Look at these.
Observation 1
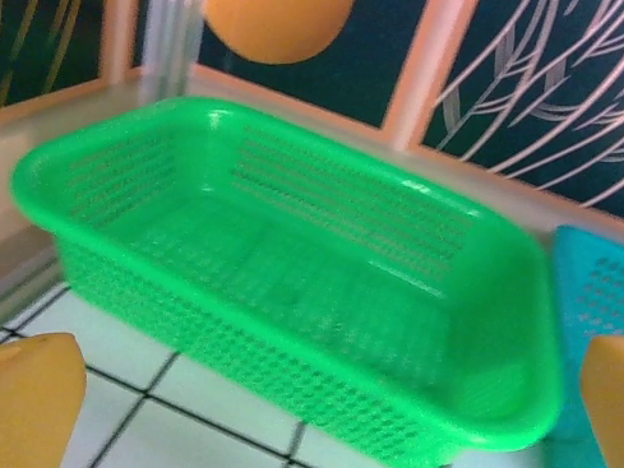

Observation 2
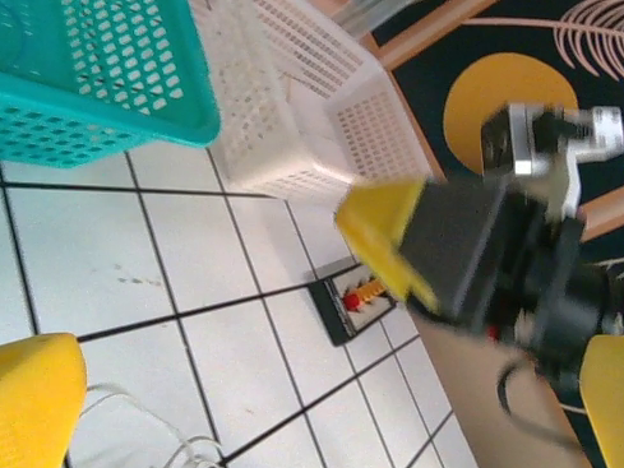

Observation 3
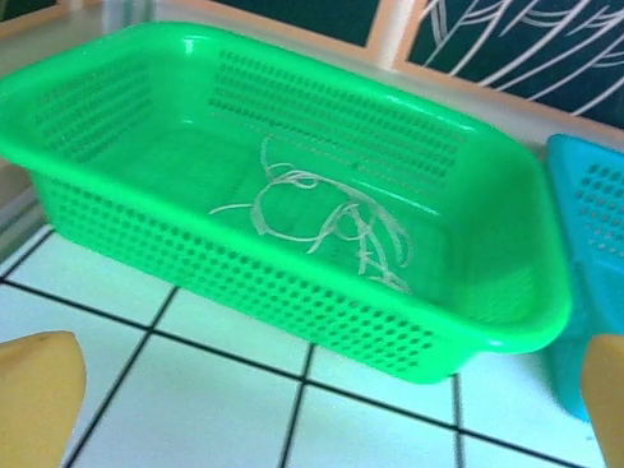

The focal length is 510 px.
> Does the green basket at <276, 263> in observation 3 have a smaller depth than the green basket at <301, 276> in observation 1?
yes
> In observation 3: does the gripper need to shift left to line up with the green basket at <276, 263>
yes
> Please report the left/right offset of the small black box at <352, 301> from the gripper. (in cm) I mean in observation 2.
2.6cm to the right
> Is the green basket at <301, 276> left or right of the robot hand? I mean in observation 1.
left
